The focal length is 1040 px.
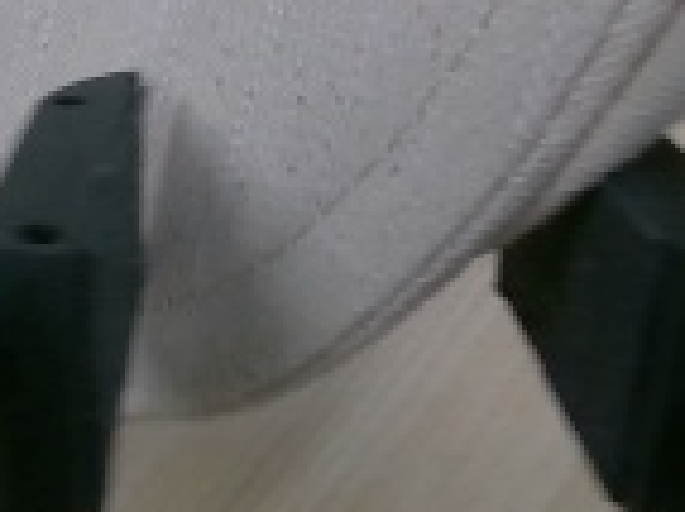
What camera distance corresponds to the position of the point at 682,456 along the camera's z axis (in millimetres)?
86

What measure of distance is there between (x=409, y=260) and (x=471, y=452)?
0.293ft

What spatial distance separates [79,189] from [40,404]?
1.9 centimetres

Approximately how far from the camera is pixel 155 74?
0.400 ft

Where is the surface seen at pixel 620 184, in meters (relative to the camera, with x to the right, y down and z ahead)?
(0.023, -0.006, 0.090)

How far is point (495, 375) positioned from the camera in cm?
18.8

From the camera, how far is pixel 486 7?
92 mm

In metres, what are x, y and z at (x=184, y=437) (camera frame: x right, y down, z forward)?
(-0.028, 0.032, 0.185)

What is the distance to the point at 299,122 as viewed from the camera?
10.6cm

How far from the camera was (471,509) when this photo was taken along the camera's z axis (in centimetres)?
17.5

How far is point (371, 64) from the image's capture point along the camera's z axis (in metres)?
0.100

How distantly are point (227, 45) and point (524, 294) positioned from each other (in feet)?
0.138

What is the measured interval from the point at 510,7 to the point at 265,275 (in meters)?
0.038

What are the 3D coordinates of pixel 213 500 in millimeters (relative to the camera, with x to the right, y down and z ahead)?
(-22, 41, 178)

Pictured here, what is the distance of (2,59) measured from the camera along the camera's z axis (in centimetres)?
13.4

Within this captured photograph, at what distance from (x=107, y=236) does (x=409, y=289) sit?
0.032 meters

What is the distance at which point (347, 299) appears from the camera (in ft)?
0.340

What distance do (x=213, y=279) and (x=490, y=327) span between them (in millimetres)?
88
